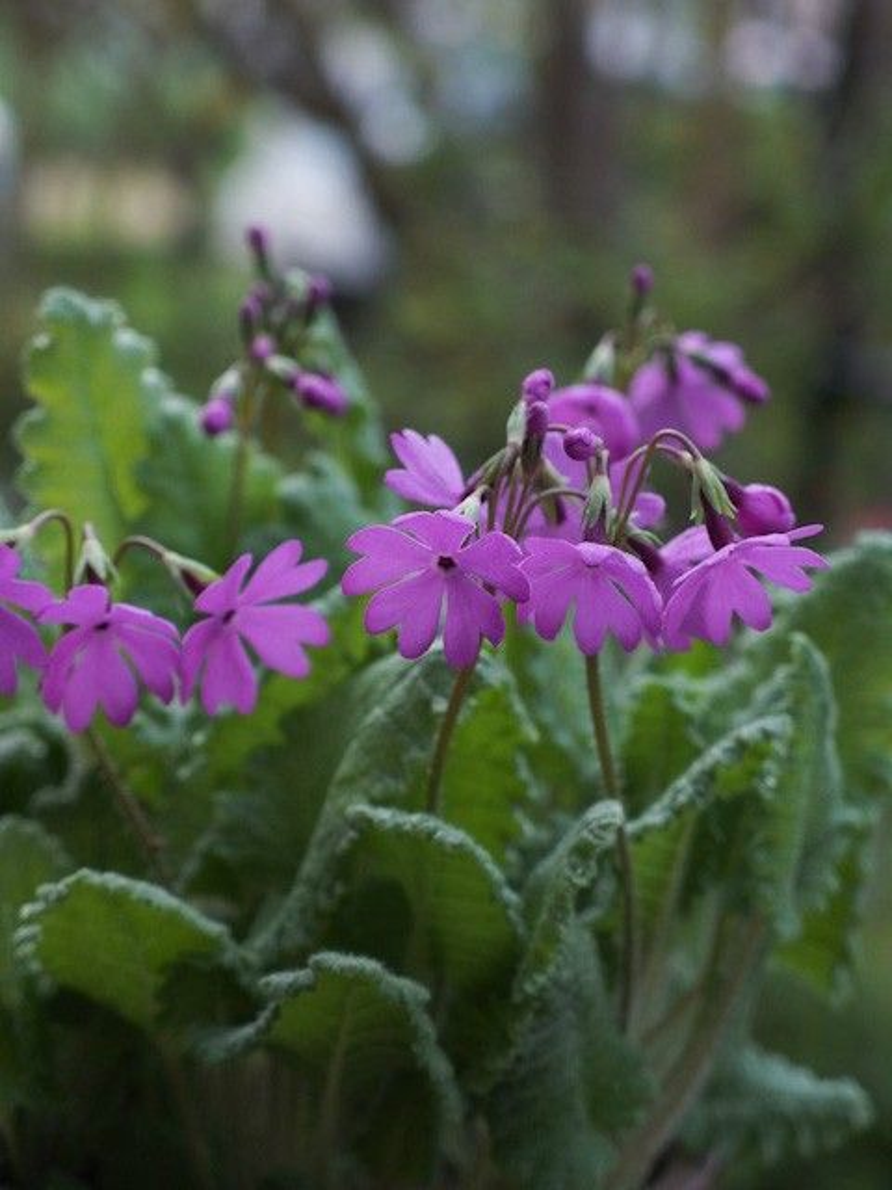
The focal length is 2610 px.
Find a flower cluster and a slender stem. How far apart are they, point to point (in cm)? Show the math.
Flower cluster: at (588, 514), depth: about 37.3 cm
Slender stem: at (623, 843), depth: about 40.8 cm
Gap across the image: about 5.1 cm
Depth gap = 40.8 - 37.3 = 3.5 cm
Distance = sqrt(gap across the image^2 + depth gap^2) = sqrt(5.1^2 + 3.5^2) = 6.2 cm
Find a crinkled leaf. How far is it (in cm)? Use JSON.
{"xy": [88, 413], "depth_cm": 49.1}
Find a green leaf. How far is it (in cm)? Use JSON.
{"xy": [404, 772], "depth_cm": 40.6}
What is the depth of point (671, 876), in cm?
44.5
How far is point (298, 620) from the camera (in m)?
0.404
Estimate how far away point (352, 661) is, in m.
0.455
